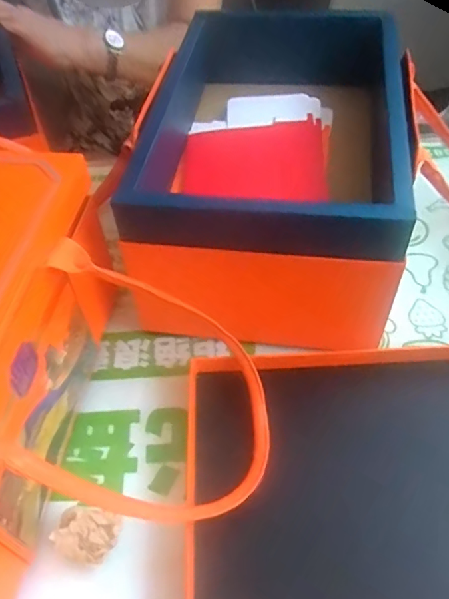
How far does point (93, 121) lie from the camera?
3.343 feet

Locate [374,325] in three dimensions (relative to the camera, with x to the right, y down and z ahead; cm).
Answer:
(13.3, 2.3, 45.8)

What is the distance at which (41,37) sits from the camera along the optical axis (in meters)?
0.641

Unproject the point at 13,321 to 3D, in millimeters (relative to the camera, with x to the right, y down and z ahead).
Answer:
(-139, 14, 335)

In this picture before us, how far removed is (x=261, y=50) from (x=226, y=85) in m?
0.057

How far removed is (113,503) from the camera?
12.78 inches

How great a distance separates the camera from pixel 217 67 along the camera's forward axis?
61.2 centimetres

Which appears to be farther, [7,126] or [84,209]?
[7,126]

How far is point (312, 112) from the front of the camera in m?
0.587

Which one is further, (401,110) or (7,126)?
(7,126)

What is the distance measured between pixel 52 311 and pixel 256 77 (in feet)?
1.349

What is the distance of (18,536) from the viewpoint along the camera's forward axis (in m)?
0.353

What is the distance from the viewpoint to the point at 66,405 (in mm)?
436

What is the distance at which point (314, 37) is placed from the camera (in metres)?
0.634

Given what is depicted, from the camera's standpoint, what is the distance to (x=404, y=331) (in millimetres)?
512

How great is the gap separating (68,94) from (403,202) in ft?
2.676

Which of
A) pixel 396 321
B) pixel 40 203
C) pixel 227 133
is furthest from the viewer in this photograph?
pixel 227 133

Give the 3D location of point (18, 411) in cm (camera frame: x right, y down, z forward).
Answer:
(-14.2, 7.7, 34.7)

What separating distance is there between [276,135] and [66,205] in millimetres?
268

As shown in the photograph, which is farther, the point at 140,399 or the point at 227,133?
the point at 227,133

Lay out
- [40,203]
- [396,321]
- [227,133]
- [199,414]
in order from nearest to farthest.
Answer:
[40,203]
[199,414]
[396,321]
[227,133]

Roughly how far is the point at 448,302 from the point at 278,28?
0.369m

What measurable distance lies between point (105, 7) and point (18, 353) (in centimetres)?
74.1
